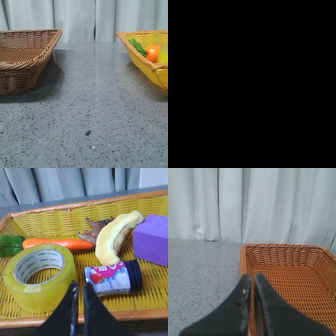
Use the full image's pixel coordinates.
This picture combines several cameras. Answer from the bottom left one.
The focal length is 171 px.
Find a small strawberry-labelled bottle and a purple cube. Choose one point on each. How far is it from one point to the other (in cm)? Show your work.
Small strawberry-labelled bottle: pixel (114, 277), depth ≈ 24.0 cm
Purple cube: pixel (157, 238), depth ≈ 26.7 cm
Gap in the image plane ≈ 9.2 cm
Depth gap = 26.7 - 24.0 = 2.7 cm
Total distance = sqrt(gap in the image plane^2 + depth gap^2) = sqrt(9.2^2 + 2.7^2) = 9.6 cm
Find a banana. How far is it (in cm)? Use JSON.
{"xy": [115, 236], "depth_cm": 31.0}
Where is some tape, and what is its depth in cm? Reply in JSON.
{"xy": [40, 277], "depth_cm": 32.2}
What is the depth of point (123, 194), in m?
0.56
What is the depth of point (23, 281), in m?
0.30
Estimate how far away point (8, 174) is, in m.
0.55
